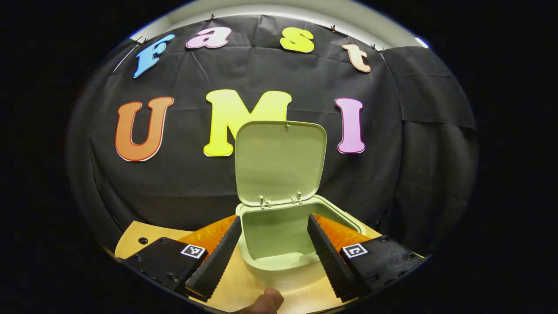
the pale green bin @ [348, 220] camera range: 0.206 m
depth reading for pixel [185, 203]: 0.427 m
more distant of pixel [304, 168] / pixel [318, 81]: pixel [318, 81]
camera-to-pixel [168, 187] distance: 0.400 m
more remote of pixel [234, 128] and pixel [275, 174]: pixel [234, 128]
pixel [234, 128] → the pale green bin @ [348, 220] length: 0.470 m
